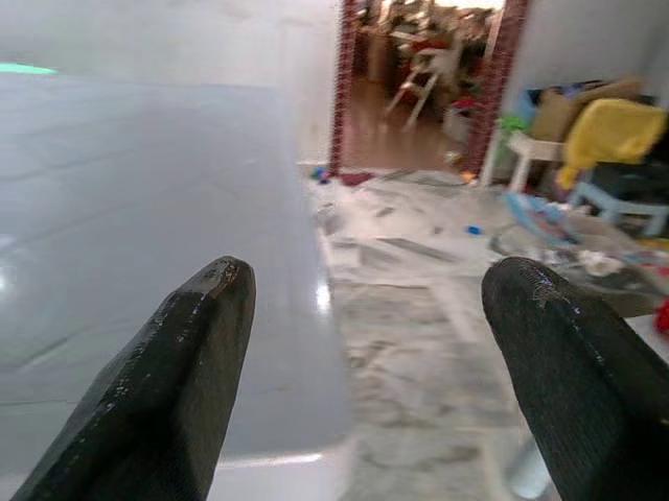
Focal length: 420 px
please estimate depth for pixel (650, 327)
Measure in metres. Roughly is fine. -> The depth is 0.68 metres.
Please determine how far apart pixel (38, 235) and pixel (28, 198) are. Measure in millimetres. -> About 72 millimetres, straight-line.
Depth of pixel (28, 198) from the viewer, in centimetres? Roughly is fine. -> Pixel (28, 198) sits about 35 centimetres away.
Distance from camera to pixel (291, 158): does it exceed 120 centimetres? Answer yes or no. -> no
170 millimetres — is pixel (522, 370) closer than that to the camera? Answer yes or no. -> yes
